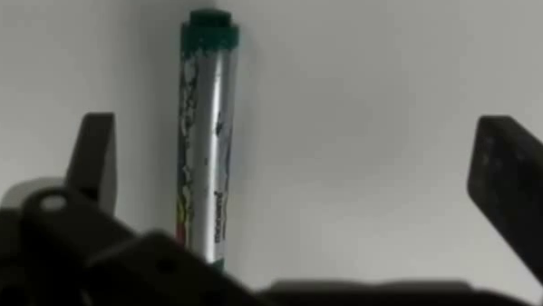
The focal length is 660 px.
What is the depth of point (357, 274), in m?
0.246
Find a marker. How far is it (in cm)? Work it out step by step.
Pixel: (210, 137)
Edges: (178, 135), (231, 139)
Apparent span = sqrt((231 - 178)^2 + (139 - 135)^2) = 53 px
True span: about 1.8 cm
Depth = focal length * true span / apparent span = 660 * 1.8 / 53 = 22.4 cm
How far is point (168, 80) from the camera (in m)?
0.239
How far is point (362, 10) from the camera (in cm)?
23.1
